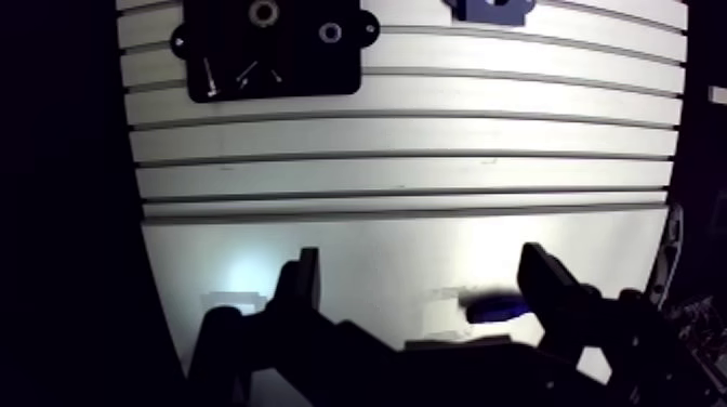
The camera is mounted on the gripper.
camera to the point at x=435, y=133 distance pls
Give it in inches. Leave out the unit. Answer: 19.3
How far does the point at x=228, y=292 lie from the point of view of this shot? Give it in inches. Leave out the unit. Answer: 21.8
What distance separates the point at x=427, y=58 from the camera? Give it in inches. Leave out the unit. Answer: 17.9
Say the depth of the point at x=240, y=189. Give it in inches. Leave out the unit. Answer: 20.0
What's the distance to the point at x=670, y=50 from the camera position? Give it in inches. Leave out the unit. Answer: 17.3
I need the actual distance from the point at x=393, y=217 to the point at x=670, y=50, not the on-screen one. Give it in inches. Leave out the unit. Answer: 19.2
